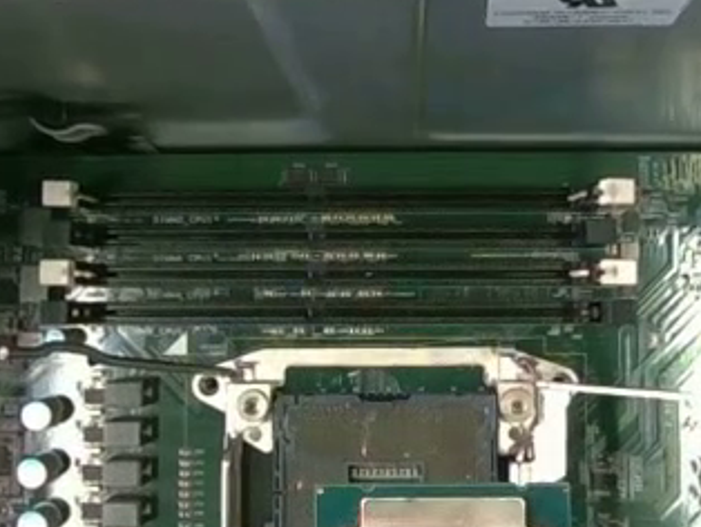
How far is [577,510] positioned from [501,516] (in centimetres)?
9.3

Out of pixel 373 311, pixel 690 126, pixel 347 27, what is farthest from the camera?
pixel 373 311

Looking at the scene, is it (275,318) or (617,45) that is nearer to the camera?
(617,45)

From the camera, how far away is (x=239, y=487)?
237 millimetres

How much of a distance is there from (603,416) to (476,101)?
95 millimetres

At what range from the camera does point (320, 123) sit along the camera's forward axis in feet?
0.710

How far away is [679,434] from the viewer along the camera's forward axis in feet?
0.763

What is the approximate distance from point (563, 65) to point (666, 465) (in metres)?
0.121

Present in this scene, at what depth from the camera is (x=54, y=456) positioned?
0.240m

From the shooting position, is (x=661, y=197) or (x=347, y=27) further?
(x=661, y=197)

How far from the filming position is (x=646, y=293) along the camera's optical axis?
235 mm

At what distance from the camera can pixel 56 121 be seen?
21.9cm

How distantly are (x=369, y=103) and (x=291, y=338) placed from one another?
2.87 inches

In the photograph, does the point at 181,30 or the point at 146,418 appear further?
the point at 146,418

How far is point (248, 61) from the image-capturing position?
6.58 inches

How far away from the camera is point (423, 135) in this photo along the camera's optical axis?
231mm

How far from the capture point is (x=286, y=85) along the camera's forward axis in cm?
18.4

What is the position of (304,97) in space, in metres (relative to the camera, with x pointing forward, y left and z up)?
(0.192, 0.010, 0.036)

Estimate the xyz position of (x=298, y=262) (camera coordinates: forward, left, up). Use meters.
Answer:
(0.240, 0.014, 0.000)

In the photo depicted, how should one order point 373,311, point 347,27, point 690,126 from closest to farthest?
point 347,27
point 690,126
point 373,311

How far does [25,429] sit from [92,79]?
0.344 ft

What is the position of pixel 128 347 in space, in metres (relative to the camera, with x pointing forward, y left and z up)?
(0.243, 0.060, -0.022)

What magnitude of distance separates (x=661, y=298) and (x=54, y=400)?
0.542 ft
